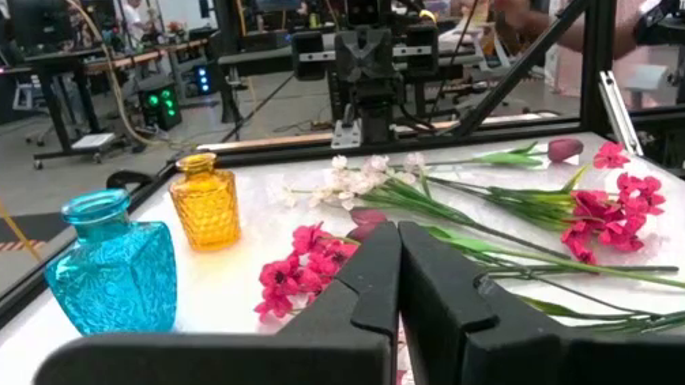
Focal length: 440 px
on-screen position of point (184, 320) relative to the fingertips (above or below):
below
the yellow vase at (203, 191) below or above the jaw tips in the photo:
above
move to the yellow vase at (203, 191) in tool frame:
left 7 inches, down 5 inches, forward 14 inches
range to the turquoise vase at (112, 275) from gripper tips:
11 inches
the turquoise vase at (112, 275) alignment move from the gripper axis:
left 7 inches, down 5 inches
